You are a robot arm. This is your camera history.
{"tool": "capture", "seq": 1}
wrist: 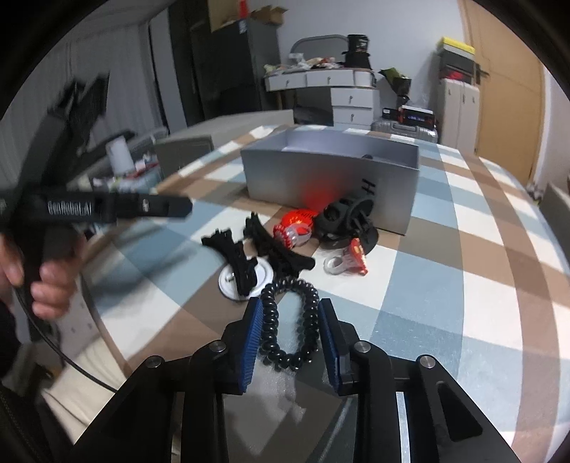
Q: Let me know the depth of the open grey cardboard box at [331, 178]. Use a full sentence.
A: In camera coordinates, the open grey cardboard box at [331, 178] has a depth of 187 mm.
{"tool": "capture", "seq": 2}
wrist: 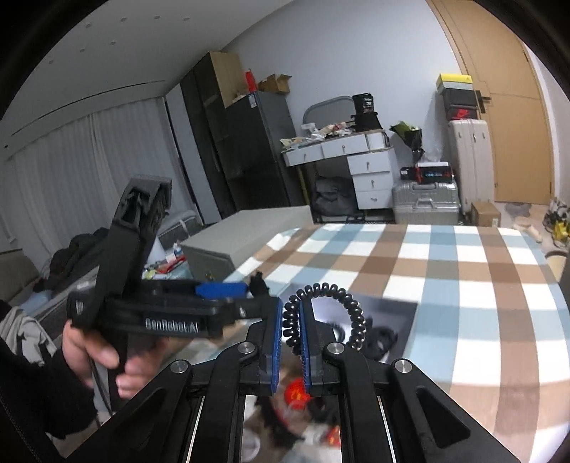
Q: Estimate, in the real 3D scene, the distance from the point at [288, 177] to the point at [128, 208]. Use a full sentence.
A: As the crow flies, the point at [288, 177] to the point at [128, 208] is 2094 mm.
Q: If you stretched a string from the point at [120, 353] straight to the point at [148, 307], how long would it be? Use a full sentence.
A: In the real scene, the point at [120, 353] and the point at [148, 307] are separated by 59 mm, point to point.
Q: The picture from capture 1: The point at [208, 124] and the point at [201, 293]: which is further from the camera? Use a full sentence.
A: Comparing how far the point at [208, 124] and the point at [201, 293] are from the camera, the farther is the point at [208, 124].
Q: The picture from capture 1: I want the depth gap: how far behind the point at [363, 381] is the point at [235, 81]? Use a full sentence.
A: The range offset of the point at [235, 81] beyond the point at [363, 381] is 1576 mm.
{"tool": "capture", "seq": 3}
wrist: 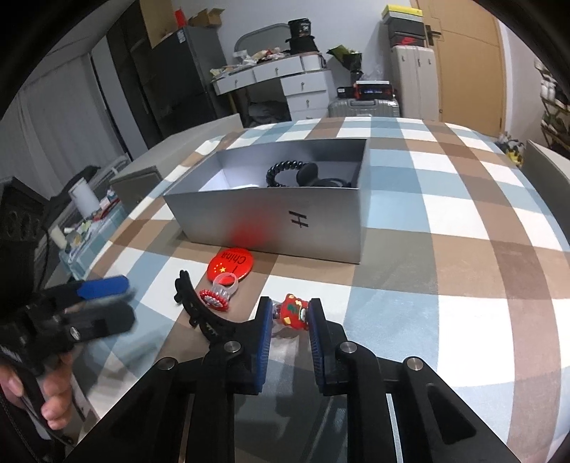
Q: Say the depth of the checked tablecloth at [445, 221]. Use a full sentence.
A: The distance from the camera to the checked tablecloth at [445, 221] is 167 mm.
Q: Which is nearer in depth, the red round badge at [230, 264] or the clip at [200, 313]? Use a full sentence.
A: When the red round badge at [230, 264] and the clip at [200, 313] are compared by distance to the camera, the closer is the clip.
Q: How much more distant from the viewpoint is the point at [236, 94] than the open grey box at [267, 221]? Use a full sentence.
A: The depth offset of the point at [236, 94] relative to the open grey box at [267, 221] is 1466 mm.
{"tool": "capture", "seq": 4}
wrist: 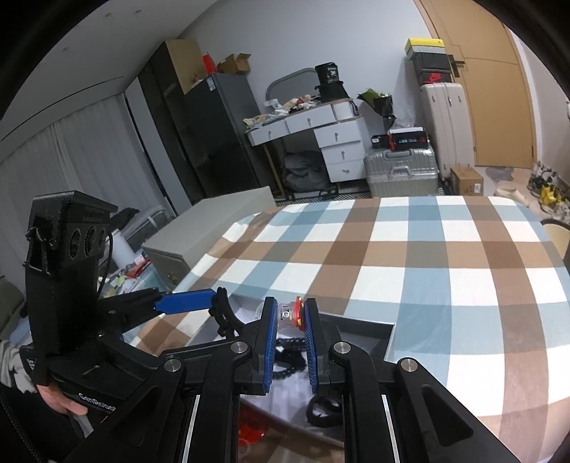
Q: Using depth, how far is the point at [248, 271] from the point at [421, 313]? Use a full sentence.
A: The real-world distance between the point at [248, 271] and the point at [421, 313] is approximately 290 mm.
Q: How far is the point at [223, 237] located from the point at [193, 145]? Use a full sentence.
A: distance from the point at [223, 237] to the point at [193, 145] is roughly 2165 mm
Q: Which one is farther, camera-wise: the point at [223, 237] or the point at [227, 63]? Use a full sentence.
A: As for the point at [223, 237] and the point at [227, 63], the farther away is the point at [227, 63].
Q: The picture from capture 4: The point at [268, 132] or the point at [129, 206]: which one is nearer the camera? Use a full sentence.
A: Of the point at [268, 132] and the point at [129, 206], nearest the camera position is the point at [268, 132].
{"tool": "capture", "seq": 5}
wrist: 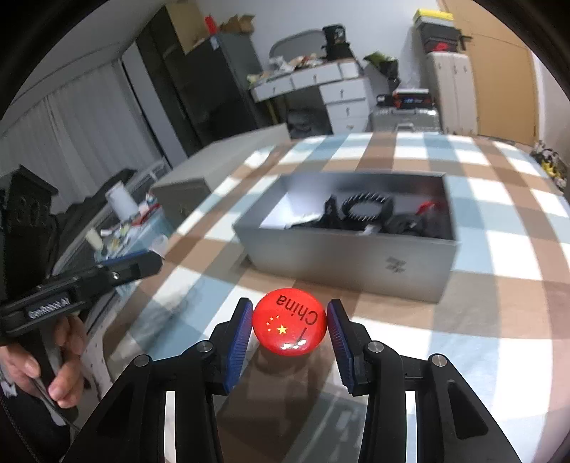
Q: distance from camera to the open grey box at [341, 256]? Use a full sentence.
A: Along the camera's viewing axis, the open grey box at [341, 256] is 155 mm out.
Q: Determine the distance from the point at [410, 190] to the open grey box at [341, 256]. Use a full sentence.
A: Measured in 3D, the distance from the point at [410, 190] to the open grey box at [341, 256] is 104 mm.
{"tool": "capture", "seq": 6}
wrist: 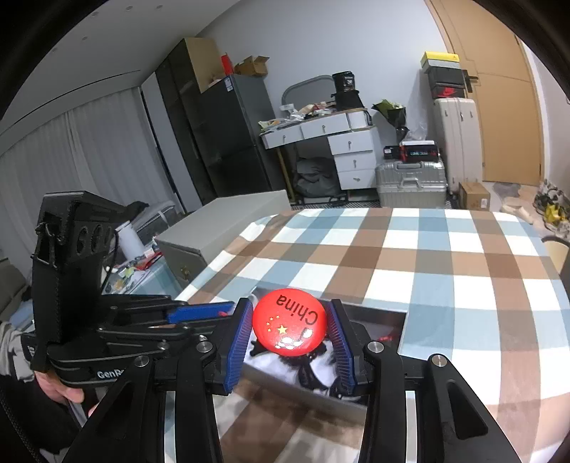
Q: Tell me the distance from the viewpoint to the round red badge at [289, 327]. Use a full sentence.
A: The round red badge at [289, 327] appears at a camera distance of 113 mm.
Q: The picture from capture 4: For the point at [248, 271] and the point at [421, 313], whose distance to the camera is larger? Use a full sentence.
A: Comparing how far the point at [248, 271] and the point at [421, 313] are from the camera, the farther is the point at [248, 271].
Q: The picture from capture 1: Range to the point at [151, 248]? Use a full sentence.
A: From the look of it, the point at [151, 248] is 207 mm from the camera.
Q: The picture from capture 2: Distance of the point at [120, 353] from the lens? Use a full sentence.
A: The point at [120, 353] appears at a camera distance of 110 mm.
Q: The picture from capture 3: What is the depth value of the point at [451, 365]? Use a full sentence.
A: The distance from the camera to the point at [451, 365] is 89 mm.
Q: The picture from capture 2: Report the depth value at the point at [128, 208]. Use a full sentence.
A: From the lens, the point at [128, 208] is about 115 mm away.
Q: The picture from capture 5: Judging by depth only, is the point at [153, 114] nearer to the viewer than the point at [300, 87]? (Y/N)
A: N.
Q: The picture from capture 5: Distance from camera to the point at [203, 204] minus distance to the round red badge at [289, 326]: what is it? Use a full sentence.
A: The point at [203, 204] is farther from the camera than the round red badge at [289, 326] by 311 mm.
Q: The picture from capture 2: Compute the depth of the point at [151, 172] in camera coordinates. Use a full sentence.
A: The depth of the point at [151, 172] is 2750 mm.
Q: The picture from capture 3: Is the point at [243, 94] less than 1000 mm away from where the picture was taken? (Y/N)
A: N.
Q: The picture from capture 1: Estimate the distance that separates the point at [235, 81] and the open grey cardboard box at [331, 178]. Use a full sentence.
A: The 3D distance between the point at [235, 81] and the open grey cardboard box at [331, 178] comes to 2209 mm.
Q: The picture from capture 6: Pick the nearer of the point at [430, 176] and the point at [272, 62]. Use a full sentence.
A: Between the point at [272, 62] and the point at [430, 176], the nearer to the camera turns out to be the point at [430, 176].
